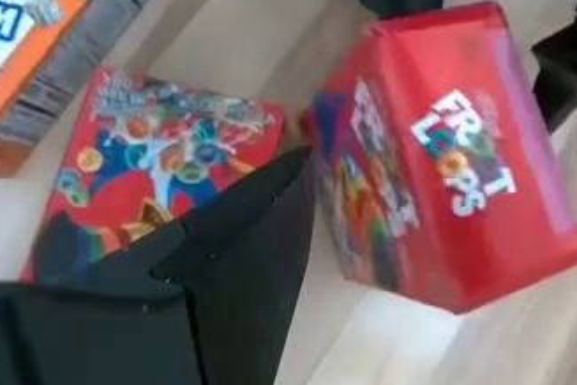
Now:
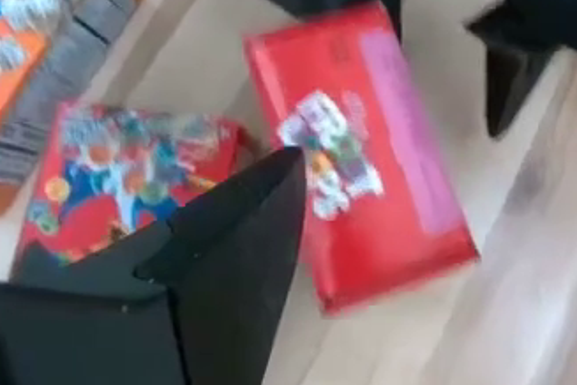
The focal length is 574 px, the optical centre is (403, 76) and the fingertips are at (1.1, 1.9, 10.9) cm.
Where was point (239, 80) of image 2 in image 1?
[272, 62]
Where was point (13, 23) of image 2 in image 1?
out of view
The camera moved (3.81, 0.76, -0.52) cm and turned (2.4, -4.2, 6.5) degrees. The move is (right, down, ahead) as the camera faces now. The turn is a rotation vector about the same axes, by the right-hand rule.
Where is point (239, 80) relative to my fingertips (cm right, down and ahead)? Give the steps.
Match in image 1: (272, 62)
Lens distortion: small
With the camera's turn undone = (272, 62) rotated by (-2.4, 4.2, -6.5) degrees = (316, 98)
Shift in x = 316 - 239 = 77 px
Pixels from centre = 316 - 403 = -87 px
Depth = (focal length · move right - pixels from centre · move ahead) / shift = (574 · 3.81 - (-87) · (-0.52)) / 77 = (2186.94 - 45.24) / 77 = 2141.7 / 77 = 27.8 cm
Right of the camera = (x - centre x) · depth / focal length = (239 - 403) · 27.8 / 574 = -7.9 cm
Down from the camera = (y - centre y) · depth / focal length = (80 - 76) · 27.8 / 574 = 0.2 cm
From the fingertips = (right, down, depth) - fingertips = (-7.9, 0.2, 27.8) - (1.1, 1.9, 10.9) = (-9.0, -1.7, 16.9) cm
Would closing now pinch that exact spot? no
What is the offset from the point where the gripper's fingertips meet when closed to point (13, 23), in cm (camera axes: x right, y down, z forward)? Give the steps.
Match in image 1: out of view, so can't triangulate
Depth ≈ 22.9 cm
Right of the camera ≈ -15.8 cm
Down from the camera ≈ -2.1 cm
From the fingertips = (right, down, depth) - fingertips = (-15.8, -2.1, 22.9) - (1.1, 1.9, 10.9) = (-16.9, -4.0, 12.0) cm
Would closing now pinch that exact spot? no
